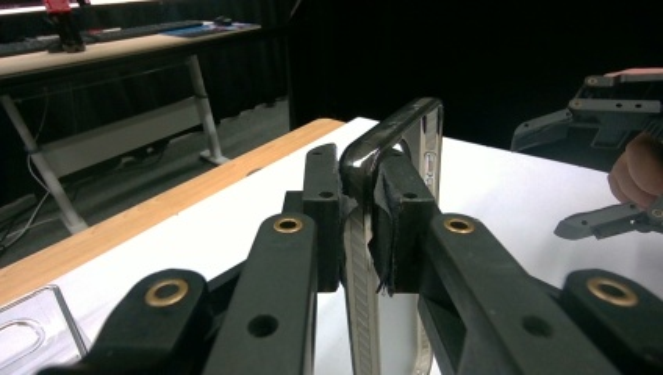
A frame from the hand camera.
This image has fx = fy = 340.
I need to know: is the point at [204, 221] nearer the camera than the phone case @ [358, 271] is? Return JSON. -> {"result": false}
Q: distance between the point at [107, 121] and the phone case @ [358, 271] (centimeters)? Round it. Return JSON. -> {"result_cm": 208}
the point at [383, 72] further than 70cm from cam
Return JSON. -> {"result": true}
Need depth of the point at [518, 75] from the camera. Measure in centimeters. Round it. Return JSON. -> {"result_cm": 101}
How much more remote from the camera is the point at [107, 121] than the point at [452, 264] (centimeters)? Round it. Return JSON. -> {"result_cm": 170}
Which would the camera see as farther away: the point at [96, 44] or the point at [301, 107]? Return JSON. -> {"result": "point at [301, 107]"}
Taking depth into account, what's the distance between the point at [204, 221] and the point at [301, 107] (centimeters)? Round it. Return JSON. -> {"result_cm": 125}
